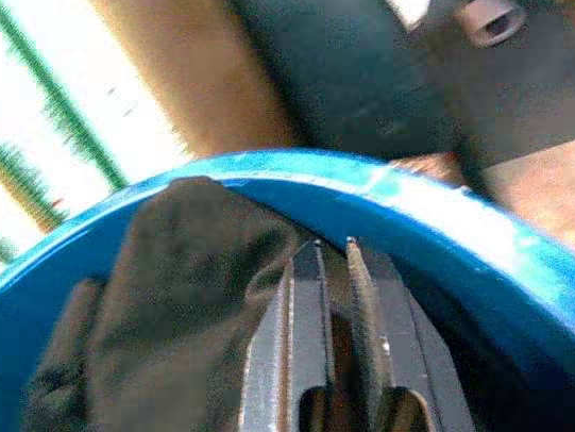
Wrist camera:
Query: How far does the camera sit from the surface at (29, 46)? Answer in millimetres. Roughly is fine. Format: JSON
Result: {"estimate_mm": 167}
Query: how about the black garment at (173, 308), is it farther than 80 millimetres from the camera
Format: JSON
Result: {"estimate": true}
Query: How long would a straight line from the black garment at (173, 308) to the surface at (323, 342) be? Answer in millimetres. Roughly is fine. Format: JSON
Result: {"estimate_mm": 77}
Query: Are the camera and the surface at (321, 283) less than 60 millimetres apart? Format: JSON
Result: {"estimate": false}
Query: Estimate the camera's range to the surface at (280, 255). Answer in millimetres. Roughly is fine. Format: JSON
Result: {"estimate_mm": 129}
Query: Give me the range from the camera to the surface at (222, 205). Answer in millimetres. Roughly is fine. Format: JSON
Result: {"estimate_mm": 140}
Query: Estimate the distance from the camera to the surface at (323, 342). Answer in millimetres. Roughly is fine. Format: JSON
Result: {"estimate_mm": 71}
